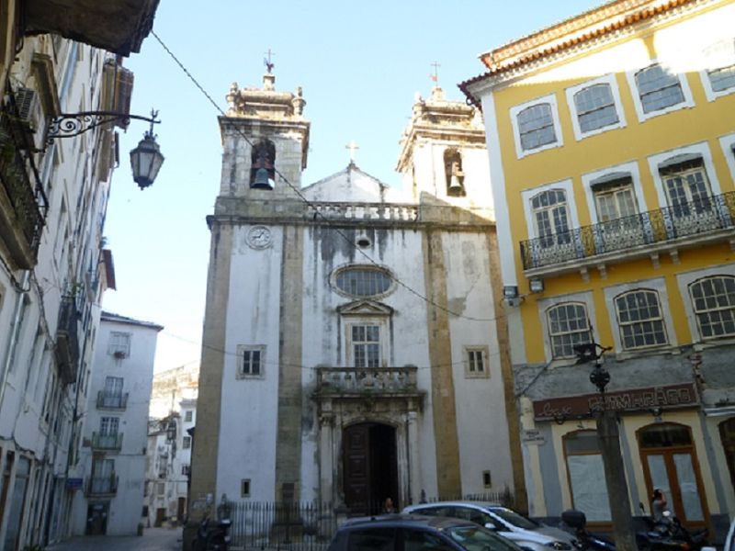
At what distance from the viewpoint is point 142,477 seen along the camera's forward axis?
3462 cm

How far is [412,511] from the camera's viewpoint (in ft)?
38.9

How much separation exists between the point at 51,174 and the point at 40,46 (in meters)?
2.96

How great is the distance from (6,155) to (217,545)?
1221 cm

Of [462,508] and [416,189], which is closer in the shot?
[462,508]

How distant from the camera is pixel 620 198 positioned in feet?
52.2

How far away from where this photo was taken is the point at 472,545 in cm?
632

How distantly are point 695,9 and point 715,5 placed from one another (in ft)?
1.60

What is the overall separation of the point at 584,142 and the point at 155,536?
2947cm

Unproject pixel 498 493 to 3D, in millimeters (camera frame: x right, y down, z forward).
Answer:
(4438, 7397, 19531)

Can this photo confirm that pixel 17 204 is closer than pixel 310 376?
Yes

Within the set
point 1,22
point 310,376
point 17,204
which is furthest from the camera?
point 310,376

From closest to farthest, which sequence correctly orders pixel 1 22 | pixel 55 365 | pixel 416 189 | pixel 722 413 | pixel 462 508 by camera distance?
pixel 1 22, pixel 462 508, pixel 722 413, pixel 55 365, pixel 416 189

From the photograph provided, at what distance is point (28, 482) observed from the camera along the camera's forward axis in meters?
14.0

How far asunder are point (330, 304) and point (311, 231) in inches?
123

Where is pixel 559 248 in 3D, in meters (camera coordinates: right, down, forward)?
(5.31, -0.75, 15.96)

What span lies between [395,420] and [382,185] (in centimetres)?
1095

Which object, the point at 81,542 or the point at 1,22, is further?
the point at 81,542

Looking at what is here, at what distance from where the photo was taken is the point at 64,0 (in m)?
6.70

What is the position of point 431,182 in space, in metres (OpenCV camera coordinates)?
(2.71, -3.96, 24.45)

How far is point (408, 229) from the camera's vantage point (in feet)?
76.2

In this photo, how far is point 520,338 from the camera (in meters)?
16.1

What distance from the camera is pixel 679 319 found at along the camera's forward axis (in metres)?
14.2
